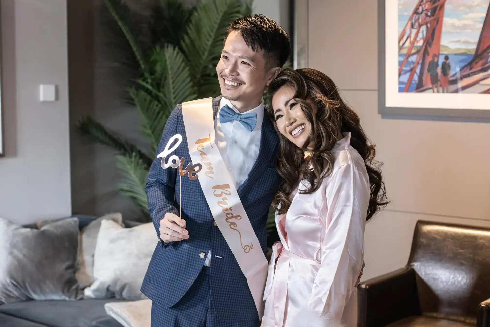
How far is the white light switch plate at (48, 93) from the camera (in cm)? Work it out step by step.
Opposite edges: (47, 84), (47, 101)
True span ≈ 10.2 cm
Span in pixels = 101 - 84 = 17 px
Focal length ≈ 560 px
Depth = focal length * true span / span in pixels = 560 * 10.2 / 17 = 336.0 cm
